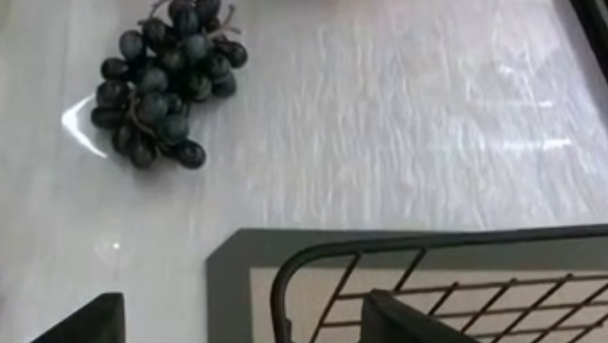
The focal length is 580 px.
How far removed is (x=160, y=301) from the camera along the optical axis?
1.010ft

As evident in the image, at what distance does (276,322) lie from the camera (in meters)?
0.191

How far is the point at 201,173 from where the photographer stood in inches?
14.10

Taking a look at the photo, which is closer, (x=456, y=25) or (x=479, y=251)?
(x=479, y=251)

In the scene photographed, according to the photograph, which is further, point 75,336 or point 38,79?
point 38,79

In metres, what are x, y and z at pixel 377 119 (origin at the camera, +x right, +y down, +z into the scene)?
(0.047, -0.034, 0.409)

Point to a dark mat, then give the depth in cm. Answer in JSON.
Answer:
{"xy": [232, 292], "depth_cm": 32.0}

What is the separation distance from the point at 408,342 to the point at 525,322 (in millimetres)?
289

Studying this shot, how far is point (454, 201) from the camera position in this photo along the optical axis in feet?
1.263

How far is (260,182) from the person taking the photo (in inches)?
14.32

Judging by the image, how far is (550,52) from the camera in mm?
477

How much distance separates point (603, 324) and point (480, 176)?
111 mm

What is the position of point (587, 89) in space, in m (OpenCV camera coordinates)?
(0.199, -0.057, 0.462)

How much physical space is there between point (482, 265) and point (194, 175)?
0.181 metres

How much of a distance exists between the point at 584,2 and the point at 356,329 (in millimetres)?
337

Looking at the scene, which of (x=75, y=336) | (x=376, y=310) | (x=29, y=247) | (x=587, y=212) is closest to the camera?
(x=75, y=336)

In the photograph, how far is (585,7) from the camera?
502mm

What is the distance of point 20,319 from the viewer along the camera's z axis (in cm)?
28.5
